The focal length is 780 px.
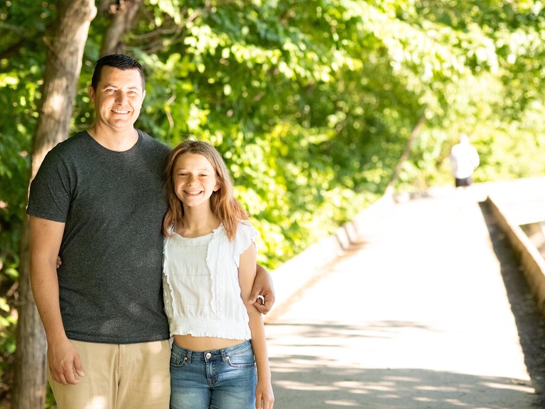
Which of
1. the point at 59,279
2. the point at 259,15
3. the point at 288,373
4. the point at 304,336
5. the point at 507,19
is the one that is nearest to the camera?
the point at 59,279

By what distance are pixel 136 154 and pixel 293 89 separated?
13470 millimetres

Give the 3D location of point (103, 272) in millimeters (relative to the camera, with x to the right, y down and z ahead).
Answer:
(-636, 257, 2917)

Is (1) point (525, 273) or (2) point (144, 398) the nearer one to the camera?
(2) point (144, 398)

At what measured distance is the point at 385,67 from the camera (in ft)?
72.6

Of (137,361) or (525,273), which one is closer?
(137,361)

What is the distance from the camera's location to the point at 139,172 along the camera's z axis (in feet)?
9.99

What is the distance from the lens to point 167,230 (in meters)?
3.07

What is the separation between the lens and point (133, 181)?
3014 mm

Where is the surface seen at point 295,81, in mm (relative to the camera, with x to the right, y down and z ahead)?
(443, -2410, 15172)

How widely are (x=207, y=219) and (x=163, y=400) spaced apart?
0.74 metres

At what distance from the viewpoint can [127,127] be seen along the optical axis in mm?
3026

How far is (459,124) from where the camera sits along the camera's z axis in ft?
99.0

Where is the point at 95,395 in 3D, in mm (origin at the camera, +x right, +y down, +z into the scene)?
(-680, 732, 2969)

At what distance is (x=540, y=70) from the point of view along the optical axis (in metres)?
13.0

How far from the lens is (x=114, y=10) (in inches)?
281

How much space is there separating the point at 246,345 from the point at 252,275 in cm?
28

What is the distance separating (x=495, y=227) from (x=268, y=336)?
11.8 metres

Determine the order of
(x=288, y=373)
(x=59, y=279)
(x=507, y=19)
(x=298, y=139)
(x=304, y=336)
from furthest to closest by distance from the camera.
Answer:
(x=298, y=139), (x=507, y=19), (x=304, y=336), (x=288, y=373), (x=59, y=279)

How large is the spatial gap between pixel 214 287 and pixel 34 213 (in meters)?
0.74

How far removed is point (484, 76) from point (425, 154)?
22.6ft

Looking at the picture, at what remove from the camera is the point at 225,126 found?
1032 cm

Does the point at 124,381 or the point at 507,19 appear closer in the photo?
the point at 124,381
